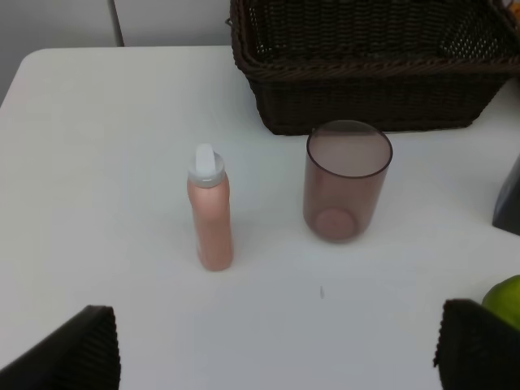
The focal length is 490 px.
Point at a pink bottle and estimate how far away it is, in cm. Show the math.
Pixel: (208, 183)
Endpoints: (193, 208), (229, 206)
Apparent size = √((229 - 193)² + (208 - 206)²) = 36 px
True size ≈ 2.9 cm
Distance from the camera = focal length × true size / apparent size = 490 × 2.9 / 36 = 39.5 cm
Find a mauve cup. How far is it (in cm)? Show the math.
Pixel: (349, 153)
Endpoints: (320, 236), (359, 122)
Apparent size = √((359 - 320)² + (236 - 122)²) = 120 px
True size ≈ 10.8 cm
Distance from the camera = focal length × true size / apparent size = 490 × 10.8 / 120 = 44.1 cm
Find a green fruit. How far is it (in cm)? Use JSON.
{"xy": [500, 301], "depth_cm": 36.6}
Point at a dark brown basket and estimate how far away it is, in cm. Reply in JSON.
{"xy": [396, 65], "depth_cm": 46.7}
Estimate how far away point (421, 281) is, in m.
0.434
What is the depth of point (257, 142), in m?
0.549
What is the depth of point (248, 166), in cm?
52.5
